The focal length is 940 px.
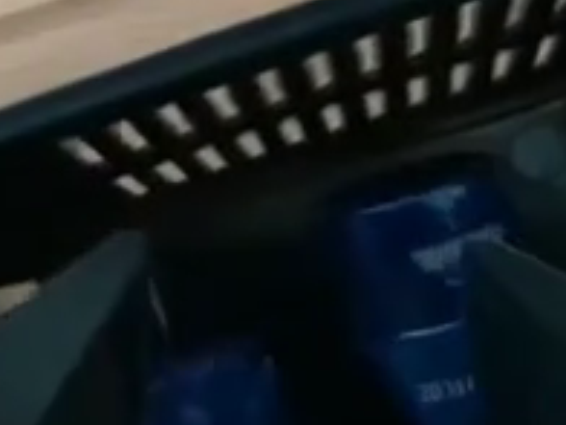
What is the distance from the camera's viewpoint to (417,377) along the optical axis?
132 mm

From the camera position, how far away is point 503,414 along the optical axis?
98 mm

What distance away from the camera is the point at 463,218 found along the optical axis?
0.432 feet

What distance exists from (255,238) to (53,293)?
7.3 centimetres

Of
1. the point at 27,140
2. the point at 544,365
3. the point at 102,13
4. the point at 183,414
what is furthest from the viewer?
the point at 102,13

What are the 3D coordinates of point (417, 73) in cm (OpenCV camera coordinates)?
(2.0, -2.1, 13.9)

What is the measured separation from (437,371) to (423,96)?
0.043 metres

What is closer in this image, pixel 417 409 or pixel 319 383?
pixel 417 409

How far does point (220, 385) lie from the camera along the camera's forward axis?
5.48 inches

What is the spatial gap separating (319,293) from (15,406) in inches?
3.76

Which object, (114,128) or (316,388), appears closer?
(114,128)

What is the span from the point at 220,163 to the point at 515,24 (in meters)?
0.052

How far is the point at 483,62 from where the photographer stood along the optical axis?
0.142 m

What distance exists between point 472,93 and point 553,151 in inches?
0.68

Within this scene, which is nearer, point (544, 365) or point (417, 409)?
point (544, 365)

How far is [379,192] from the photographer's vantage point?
14.3cm

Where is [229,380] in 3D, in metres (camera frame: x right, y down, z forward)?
(-0.008, 0.024, 0.139)

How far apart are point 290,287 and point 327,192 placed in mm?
17

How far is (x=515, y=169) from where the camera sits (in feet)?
0.523

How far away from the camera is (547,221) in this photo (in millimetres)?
159

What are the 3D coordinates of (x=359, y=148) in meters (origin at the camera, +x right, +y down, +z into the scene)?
(0.013, -0.011, 0.159)

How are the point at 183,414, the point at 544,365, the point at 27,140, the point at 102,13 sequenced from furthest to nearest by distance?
the point at 102,13
the point at 183,414
the point at 27,140
the point at 544,365

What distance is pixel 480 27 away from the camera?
12.9 centimetres
